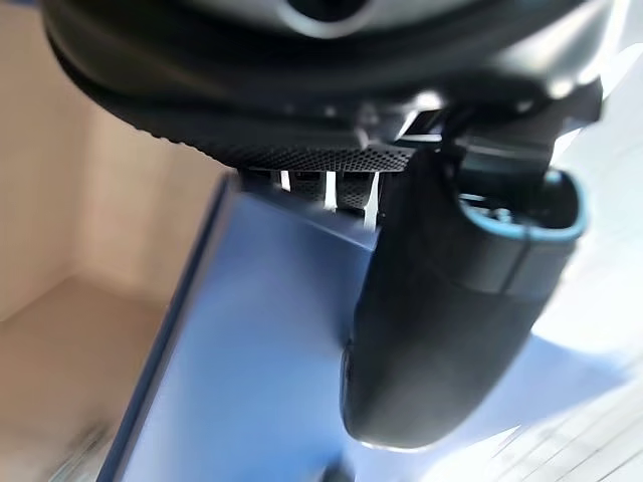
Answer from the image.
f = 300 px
straight-line distance the folder at 251,372 to the spot at pixel 513,386 ... 10 cm
estimated depth of the spot at pixel 513,386 ... 12 cm
sensor-to-folder at 251,372 distance ... 10 cm
point-to-point distance the spot at pixel 322,418–the spot at pixel 351,311 ... 5 cm
